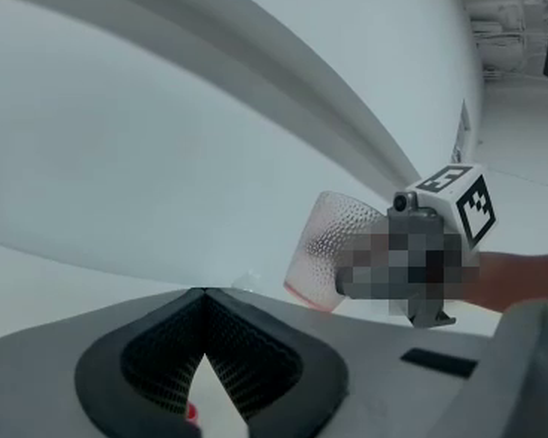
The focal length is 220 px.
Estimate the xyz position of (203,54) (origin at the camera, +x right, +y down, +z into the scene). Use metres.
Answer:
(-0.154, -0.407, 0.445)

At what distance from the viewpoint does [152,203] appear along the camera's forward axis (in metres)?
0.514

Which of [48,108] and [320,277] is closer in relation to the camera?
[320,277]

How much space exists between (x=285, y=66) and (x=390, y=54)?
0.405m

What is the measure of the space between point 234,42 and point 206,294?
62.6 cm

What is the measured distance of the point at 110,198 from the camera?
444 millimetres

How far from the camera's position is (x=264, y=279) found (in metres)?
0.880

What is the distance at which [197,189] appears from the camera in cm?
57.5

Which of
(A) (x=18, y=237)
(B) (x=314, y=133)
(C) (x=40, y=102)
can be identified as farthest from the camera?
(B) (x=314, y=133)

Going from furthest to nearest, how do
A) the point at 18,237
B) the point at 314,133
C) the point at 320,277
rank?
the point at 314,133, the point at 18,237, the point at 320,277

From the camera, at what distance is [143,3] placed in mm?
309

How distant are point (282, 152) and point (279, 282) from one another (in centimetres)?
52.3

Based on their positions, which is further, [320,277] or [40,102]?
[40,102]

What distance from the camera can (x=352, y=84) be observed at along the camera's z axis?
1.876 ft

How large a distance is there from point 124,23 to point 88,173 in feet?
1.211

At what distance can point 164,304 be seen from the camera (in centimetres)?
8.7

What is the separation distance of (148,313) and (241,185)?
1.968 feet

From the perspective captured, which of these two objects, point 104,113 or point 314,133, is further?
point 314,133

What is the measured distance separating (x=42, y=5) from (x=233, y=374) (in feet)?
2.259

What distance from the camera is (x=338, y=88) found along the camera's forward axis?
1.987 feet

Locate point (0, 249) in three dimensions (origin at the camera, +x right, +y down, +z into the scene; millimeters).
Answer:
(-589, 104, 271)

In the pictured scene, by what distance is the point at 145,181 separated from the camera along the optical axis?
0.481 meters

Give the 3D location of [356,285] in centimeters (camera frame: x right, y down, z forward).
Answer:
(6.6, 5.2, 18.3)
